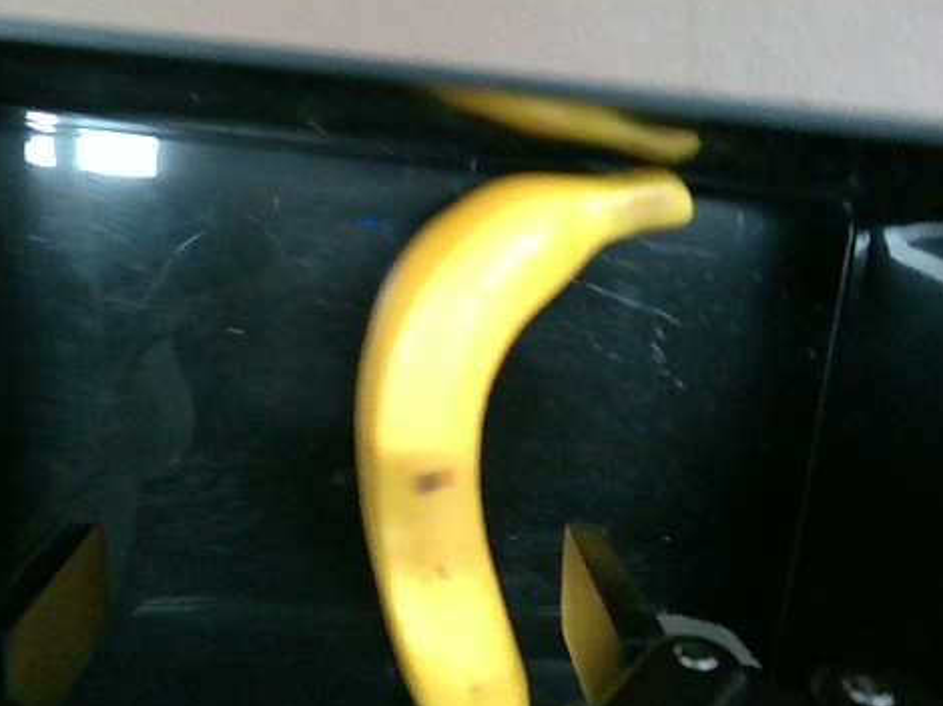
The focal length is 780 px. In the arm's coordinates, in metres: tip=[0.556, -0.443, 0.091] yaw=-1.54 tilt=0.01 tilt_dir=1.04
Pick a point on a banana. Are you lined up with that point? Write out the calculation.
Banana: pixel (490, 261)
Spot straight below the gripper: (349, 478)
Gap right in the picture ≈ 0.040 m
Gap up in the picture ≈ 0.062 m
Picture right, in the arm's axes = (cos(yaw), sin(yaw)) = (cos(-1.54), sin(-1.54)) = (0.031, -1.000)
Picture up, in the arm's axes = (-sin(yaw), cos(yaw)) = (1.000, 0.031)
Move = gap right × picture right + gap up × picture up = 0.040 × (0.031, -1.000) + 0.062 × (1.000, 0.031) = (0.063, -0.038) m
Goal = tip + move = (0.556, -0.443) + (0.063, -0.038) = (0.619, -0.481) m
Length of the move = √(0.063² + (-0.038)²) = 0.074 m
Lined up (within 0.02 m)? 0.074 ≥ 0.02, so no
